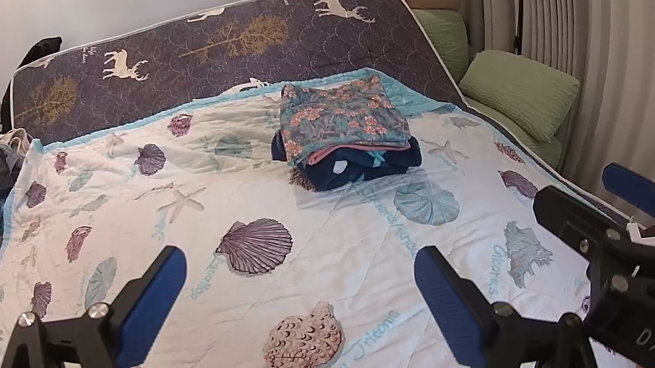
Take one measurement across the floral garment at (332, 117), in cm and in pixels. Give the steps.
Real size ~ 20.7 cm
Edge pixels: (280, 126), (394, 107)
Size in the image = sqrt((394 - 280)**2 + (126 - 107)**2) = 116 px
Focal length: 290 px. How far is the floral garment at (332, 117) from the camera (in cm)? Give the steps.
Depth = focal length * real size / size in the image = 290 * 20.7 / 116 = 51.8 cm
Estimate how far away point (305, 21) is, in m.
1.06
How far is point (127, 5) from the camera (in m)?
1.00
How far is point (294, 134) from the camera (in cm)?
48.4
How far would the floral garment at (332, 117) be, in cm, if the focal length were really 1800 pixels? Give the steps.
Depth = focal length * real size / size in the image = 1800 * 20.7 / 116 = 321.2 cm
